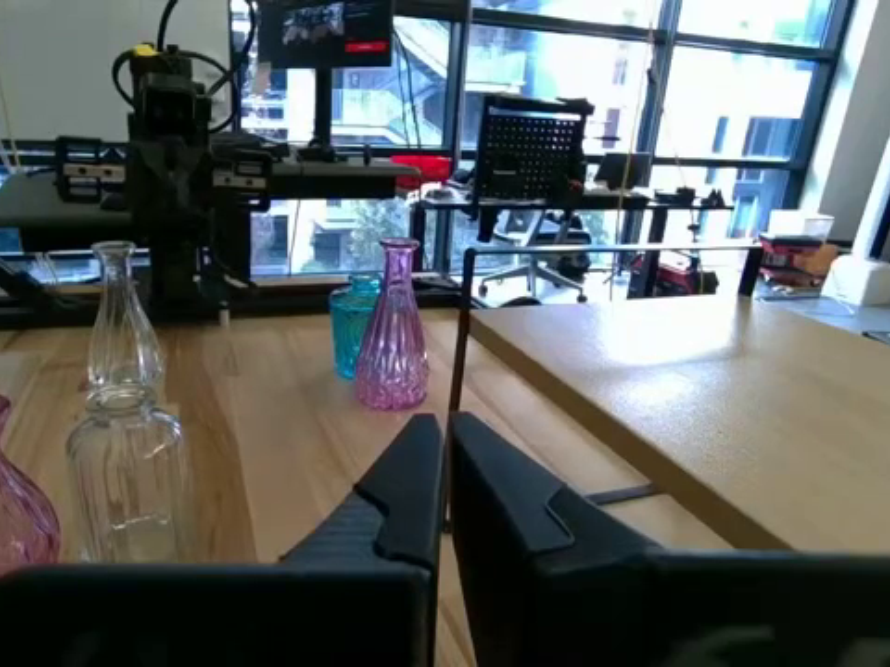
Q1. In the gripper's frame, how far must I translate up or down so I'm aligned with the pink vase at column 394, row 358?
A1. Down by 14.8 centimeters.

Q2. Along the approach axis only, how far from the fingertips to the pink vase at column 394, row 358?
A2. Approximately 38.9 centimeters.

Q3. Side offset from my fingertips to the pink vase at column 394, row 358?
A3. Left by 0.5 centimeters.

